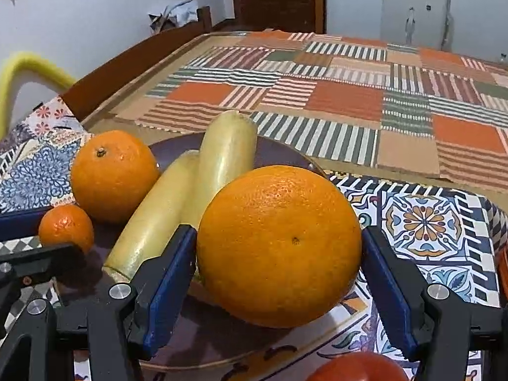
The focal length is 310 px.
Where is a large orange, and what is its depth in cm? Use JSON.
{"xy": [278, 236], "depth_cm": 9.4}
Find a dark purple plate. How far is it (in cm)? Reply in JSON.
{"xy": [206, 335], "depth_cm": 12.8}
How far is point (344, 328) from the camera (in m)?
0.145
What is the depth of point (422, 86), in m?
0.779
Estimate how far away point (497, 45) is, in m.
1.512
